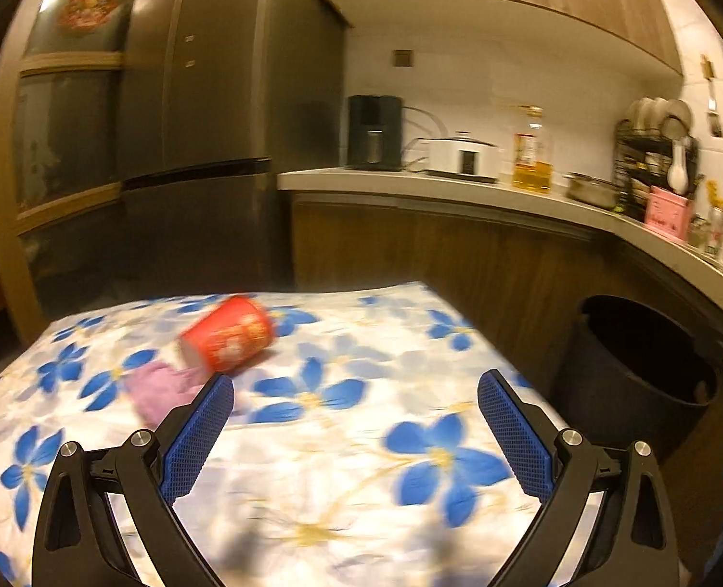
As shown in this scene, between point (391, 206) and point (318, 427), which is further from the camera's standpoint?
point (391, 206)

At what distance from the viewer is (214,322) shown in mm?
252

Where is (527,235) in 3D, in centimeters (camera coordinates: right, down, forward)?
(45.1, -15.7, 71.0)

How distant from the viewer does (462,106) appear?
1041mm

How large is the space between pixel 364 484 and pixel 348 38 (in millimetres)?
1558

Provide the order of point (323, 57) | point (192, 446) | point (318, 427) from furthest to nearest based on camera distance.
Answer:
point (323, 57) → point (318, 427) → point (192, 446)

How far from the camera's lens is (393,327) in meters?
0.387

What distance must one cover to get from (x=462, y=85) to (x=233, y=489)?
1433mm

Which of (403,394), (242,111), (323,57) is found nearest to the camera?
(403,394)

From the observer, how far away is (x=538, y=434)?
67mm

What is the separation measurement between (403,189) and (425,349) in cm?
51.8

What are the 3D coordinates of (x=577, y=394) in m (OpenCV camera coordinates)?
(0.215, 0.100, 0.225)

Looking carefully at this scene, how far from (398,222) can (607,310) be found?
0.582 meters

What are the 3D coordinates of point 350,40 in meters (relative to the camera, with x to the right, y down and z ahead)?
(-0.042, -1.174, 1.010)

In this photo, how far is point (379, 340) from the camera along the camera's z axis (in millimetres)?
355

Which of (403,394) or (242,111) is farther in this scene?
(242,111)

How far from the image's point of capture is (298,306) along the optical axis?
426 mm

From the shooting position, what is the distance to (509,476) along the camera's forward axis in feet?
0.563

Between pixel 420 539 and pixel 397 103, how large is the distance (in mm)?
1210

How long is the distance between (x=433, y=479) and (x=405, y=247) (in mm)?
693

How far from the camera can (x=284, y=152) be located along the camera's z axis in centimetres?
80.4

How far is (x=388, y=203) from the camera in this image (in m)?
0.777

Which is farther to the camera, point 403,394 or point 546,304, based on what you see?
point 546,304
